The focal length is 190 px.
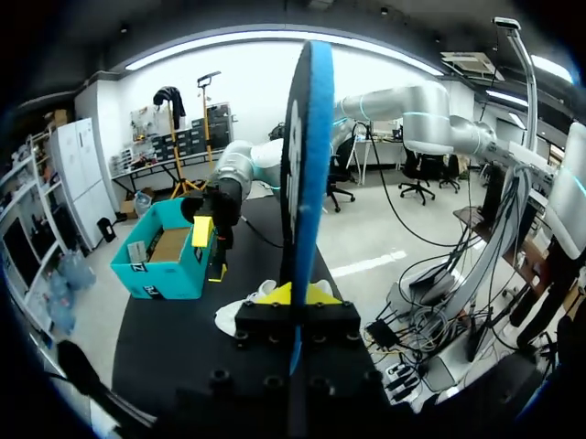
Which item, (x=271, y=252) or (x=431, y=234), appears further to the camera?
(x=431, y=234)

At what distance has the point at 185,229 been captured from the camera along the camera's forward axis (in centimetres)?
77.9

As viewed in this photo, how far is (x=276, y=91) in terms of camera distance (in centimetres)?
264.1

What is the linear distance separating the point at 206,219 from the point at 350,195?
8.238 feet

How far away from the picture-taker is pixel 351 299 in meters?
1.279

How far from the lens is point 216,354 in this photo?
34.1 centimetres

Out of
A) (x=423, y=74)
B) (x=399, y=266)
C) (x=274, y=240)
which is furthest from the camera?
(x=423, y=74)

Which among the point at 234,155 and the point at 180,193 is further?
the point at 180,193

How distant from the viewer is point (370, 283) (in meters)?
1.395

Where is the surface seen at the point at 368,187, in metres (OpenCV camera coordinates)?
(1.174, -0.464, 3.016)

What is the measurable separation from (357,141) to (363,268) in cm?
196.9

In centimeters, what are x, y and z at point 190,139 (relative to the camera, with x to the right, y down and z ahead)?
(-159.7, -113.7, 242.2)

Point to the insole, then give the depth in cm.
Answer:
[307, 156], 5.5 cm

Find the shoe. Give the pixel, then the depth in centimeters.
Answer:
(227,318), 38.0 centimeters

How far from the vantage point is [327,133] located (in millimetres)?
52

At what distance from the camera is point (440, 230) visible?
6.380 ft

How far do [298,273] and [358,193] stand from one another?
2906mm

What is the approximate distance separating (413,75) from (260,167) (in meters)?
4.414

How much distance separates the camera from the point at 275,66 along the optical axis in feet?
7.937
